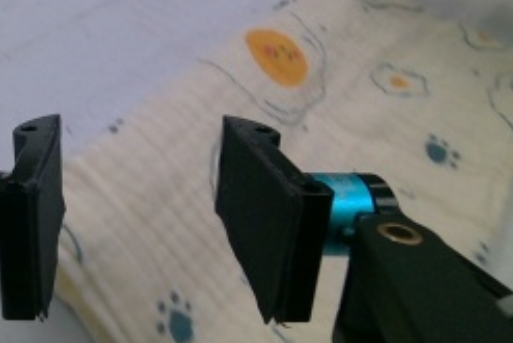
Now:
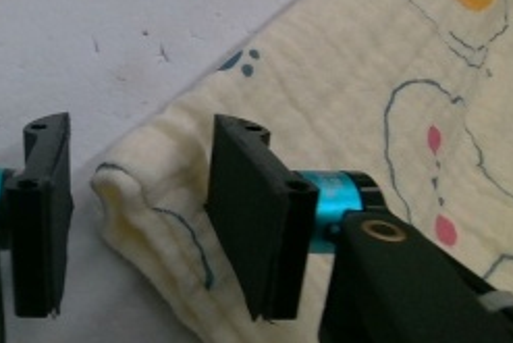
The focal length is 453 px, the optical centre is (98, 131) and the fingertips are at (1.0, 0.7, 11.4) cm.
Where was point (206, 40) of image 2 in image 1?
[98, 119]
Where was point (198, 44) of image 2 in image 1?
[92, 122]
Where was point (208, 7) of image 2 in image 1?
[104, 97]
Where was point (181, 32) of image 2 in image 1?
[82, 114]
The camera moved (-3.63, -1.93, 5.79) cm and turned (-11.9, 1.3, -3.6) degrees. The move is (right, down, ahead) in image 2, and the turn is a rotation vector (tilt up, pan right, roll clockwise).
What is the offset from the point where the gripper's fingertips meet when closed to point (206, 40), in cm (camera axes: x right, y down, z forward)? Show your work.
Same point in image 1: (98, 119)
Lens distortion: small
Without the rotation = (98, 119) rotated by (11.9, -1.3, 3.6) degrees = (91, 23)
Disparity in x = 91 - 206 = -115 px
Pixels from centre = 91 - 98 = -7 px
Depth = (focal length * move right - pixels from centre * move ahead) / disparity = (453 * (-3.63) - (-7) * 5.79) / (-115) = (-1644.39 - (-40.53)) / (-115) = -1603.86 / (-115) = 13.9 cm
Right of the camera = (x - centre x) * depth / focal length = (206 - 98) * 13.9 / 453 = 3.3 cm
Down from the camera = (y - centre y) * depth / focal length = (40 - 131) * 13.9 / 453 = -2.8 cm
From the fingertips = (right, down, depth) - fingertips = (3.3, -2.8, 13.9) - (1.0, 0.7, 11.4) = (2.3, -3.5, 2.5) cm
Between the fingers? no
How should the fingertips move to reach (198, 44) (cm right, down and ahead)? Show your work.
Same point in image 1: (92, 122)
Lens distortion: small
Without the rotation = (92, 122) rotated by (11.9, -1.3, 3.6) degrees = (85, 25)
Disparity in x = 85 - 198 = -113 px
Pixels from centre = 85 - 98 = -13 px
Depth = (focal length * move right - pixels from centre * move ahead) / disparity = (453 * (-3.63) - (-13) * 5.79) / (-113) = (-1644.39 - (-75.27)) / (-113) = -1569.12 / (-113) = 13.9 cm
Right of the camera = (x - centre x) * depth / focal length = (198 - 98) * 13.9 / 453 = 3.1 cm
Down from the camera = (y - centre y) * depth / focal length = (44 - 131) * 13.9 / 453 = -2.7 cm
From the fingertips = (right, down, depth) - fingertips = (3.1, -2.7, 13.9) - (1.0, 0.7, 11.4) = (2.1, -3.4, 2.5) cm
Between the fingers? no
